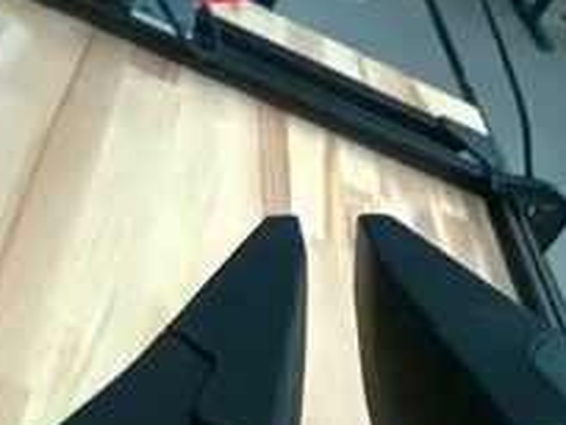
1. The surface at [339, 329] from the surface at [231, 9], distance?
[A] 16.8 inches
[B] 34.7 inches
A
2. Please tell me the depth of the surface at [231, 9] as seen from the camera.
[A] 34.3 inches
[B] 134.9 inches
[C] 267.5 inches
[D] 68.0 inches
A
3. For the surface at [522, 356] and the surface at [339, 329], which is farther from the camera?
[A] the surface at [522, 356]
[B] the surface at [339, 329]
B
4. Between the surface at [498, 351] and the surface at [420, 156], what's the distance?
[A] 52.5 inches
[B] 29.6 inches
[C] 93.1 inches
B
5. Guess how far the surface at [498, 351] is from the lens.
[A] 6.0 inches
[B] 1.4 inches
[C] 2.9 inches
C
6. By how much does the camera's distance to the surface at [264, 68] exceed its distance to the surface at [445, 412]?
[A] 60.6 inches
[B] 132.1 inches
[C] 27.8 inches
C
